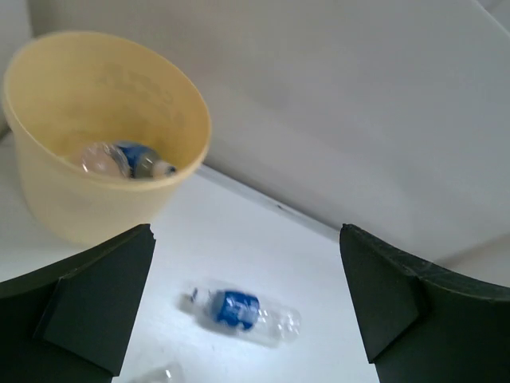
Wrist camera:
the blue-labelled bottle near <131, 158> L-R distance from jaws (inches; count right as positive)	-7.0
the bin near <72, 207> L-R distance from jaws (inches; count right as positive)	-9.1
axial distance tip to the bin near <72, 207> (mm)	157
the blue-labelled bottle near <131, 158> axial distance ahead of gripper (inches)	9.8
